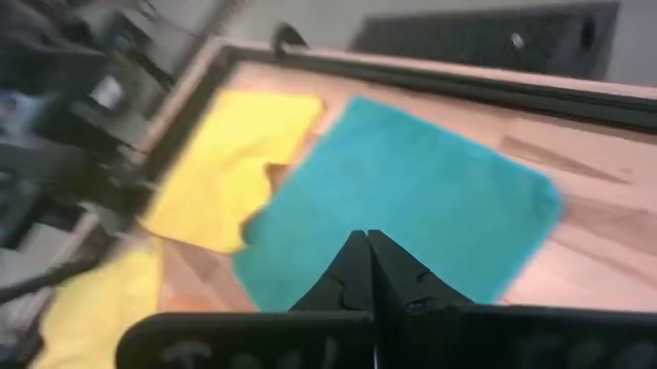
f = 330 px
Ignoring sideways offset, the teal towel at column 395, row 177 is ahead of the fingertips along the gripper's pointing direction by 10.2 inches.
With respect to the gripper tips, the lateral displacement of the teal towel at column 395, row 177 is 2.5 inches right.
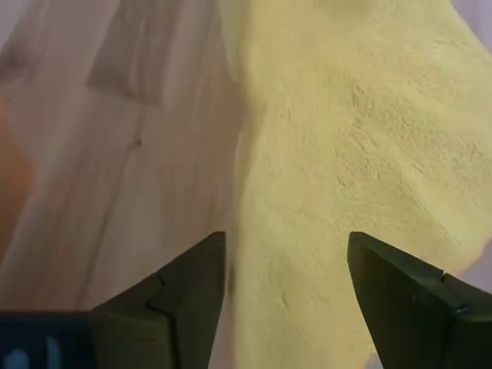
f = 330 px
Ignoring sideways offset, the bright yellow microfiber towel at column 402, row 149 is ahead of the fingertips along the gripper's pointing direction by 4.0 inches.
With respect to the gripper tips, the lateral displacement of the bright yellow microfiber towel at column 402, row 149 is 3.1 inches right.
